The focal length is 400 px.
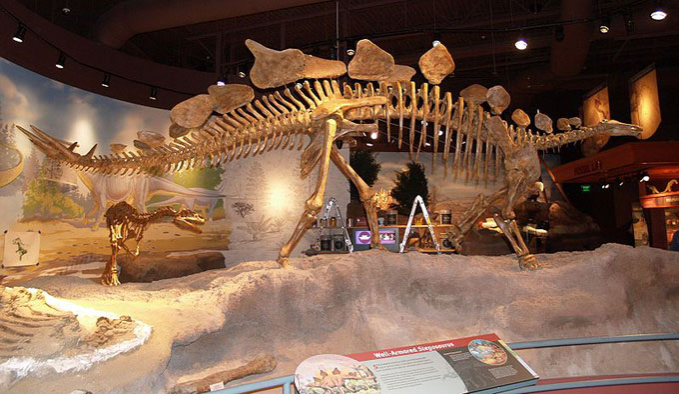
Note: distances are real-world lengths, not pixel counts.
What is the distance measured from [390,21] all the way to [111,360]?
853cm

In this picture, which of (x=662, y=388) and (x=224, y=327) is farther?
(x=224, y=327)

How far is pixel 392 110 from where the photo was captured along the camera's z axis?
4352 millimetres

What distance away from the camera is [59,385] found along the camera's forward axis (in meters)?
1.80

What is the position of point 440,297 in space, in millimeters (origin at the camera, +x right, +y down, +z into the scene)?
(849, 841, 3334)

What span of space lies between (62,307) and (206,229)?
537 cm

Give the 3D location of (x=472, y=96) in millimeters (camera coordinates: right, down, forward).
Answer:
(1443, -1087, 4309)

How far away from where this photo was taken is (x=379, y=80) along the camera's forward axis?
4.29 metres

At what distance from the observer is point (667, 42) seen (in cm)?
929

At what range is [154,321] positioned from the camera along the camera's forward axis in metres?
2.49

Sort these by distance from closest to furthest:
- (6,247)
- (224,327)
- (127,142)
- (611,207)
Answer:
(224,327) → (6,247) → (127,142) → (611,207)

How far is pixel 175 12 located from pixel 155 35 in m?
2.52

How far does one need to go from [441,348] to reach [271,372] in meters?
1.32

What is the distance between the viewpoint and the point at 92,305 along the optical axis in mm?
2805

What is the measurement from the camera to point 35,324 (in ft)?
7.01

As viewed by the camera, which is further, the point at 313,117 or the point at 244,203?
the point at 244,203

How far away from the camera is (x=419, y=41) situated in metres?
9.28

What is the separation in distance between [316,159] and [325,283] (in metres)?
1.70

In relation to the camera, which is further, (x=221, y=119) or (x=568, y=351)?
(x=221, y=119)

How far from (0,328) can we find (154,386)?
0.84m

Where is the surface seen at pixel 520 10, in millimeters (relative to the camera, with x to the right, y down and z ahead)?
(3832, -3938, 8414)

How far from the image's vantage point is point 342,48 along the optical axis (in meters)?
8.43

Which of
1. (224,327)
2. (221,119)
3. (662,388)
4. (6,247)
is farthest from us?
(6,247)
